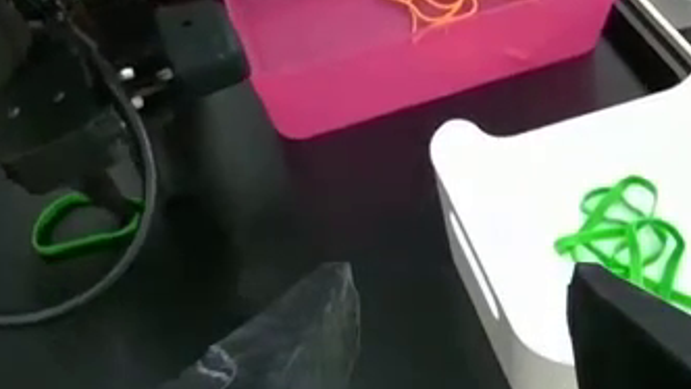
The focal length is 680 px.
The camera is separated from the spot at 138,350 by 36.9cm.
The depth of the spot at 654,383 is 7.6cm.
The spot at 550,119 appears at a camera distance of 43.2cm.
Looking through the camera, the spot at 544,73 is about 46.0cm away.
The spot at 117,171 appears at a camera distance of 44.5cm.
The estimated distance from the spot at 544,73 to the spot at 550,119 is 4.5cm.
